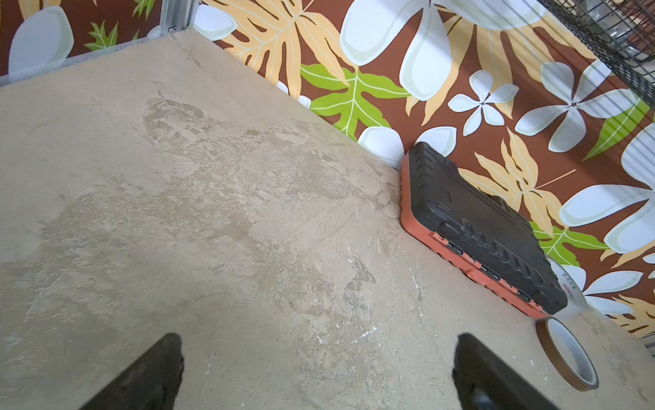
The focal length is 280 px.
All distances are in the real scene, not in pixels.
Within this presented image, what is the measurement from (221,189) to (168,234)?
0.222 feet

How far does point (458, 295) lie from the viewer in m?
0.379

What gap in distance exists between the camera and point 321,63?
0.461 metres

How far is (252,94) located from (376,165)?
226 millimetres

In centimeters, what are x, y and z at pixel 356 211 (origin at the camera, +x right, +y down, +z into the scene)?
(3.7, 0.7, 36.6)

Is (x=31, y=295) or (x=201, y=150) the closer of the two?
(x=31, y=295)

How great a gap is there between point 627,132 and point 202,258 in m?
0.629

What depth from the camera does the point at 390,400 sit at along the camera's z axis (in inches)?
9.36

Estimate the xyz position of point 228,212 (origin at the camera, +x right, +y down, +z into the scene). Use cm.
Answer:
(-9.4, 0.6, 25.8)

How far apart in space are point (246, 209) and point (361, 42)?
323 mm

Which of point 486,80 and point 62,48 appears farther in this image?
point 486,80

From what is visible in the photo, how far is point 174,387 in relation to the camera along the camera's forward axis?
0.297 ft

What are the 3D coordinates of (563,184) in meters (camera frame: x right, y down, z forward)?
(0.424, -0.036, 0.512)

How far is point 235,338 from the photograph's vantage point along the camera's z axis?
0.657 ft

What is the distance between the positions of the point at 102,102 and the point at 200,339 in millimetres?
227

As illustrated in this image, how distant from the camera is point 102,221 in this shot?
0.196 m

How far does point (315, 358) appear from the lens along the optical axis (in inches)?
8.82

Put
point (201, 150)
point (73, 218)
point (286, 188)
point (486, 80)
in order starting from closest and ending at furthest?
point (73, 218) → point (201, 150) → point (286, 188) → point (486, 80)

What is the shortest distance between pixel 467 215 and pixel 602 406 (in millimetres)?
309

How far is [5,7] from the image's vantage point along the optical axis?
22.9cm

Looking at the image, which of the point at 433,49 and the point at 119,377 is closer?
the point at 119,377

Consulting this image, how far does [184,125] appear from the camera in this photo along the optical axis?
292 millimetres

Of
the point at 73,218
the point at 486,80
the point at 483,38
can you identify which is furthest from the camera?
the point at 486,80
